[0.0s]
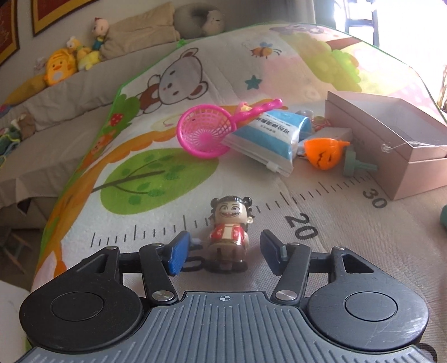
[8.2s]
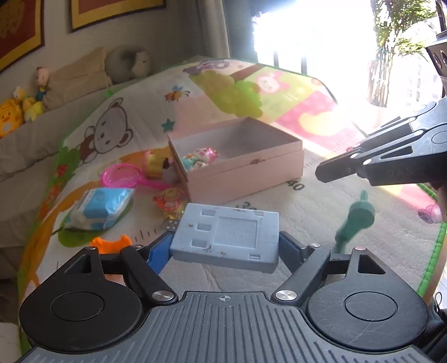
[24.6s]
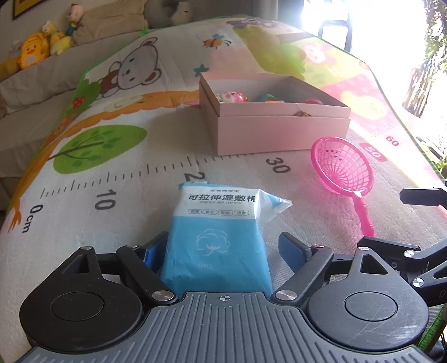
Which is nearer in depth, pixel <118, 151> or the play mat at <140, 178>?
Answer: play mat at <140, 178>
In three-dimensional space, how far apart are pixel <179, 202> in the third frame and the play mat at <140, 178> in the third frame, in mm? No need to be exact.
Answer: 107
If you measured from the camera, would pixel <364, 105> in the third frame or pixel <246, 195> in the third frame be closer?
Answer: pixel <246, 195> in the third frame
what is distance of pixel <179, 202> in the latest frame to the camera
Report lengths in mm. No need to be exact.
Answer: 133
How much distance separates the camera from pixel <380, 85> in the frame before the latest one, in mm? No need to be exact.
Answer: 1270
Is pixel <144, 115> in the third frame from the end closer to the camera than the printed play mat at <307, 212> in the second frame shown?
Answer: no
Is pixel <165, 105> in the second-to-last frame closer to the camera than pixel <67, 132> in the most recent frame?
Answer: no
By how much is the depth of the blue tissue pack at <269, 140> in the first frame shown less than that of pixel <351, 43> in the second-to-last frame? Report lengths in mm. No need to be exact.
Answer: 1222
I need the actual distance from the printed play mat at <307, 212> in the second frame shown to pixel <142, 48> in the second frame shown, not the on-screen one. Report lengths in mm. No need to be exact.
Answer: 1384
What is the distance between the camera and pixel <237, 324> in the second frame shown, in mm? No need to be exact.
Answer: 47
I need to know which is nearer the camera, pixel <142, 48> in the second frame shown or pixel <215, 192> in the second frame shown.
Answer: pixel <215, 192> in the second frame shown
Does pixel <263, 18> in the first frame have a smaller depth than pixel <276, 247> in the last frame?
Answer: no
